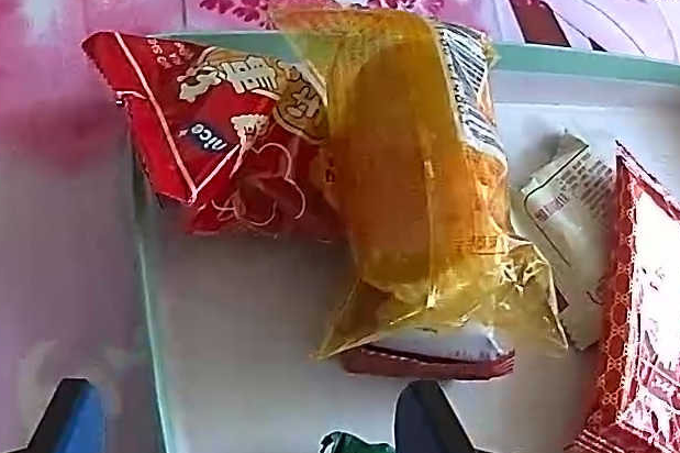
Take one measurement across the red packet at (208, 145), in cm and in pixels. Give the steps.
True size ≈ 5.1 cm
Edges: (207, 234), (211, 45)
Apparent size = √((211 − 207)² + (234 − 45)²) = 189 px
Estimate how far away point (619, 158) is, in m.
0.218
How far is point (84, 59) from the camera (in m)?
0.243
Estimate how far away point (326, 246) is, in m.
0.214
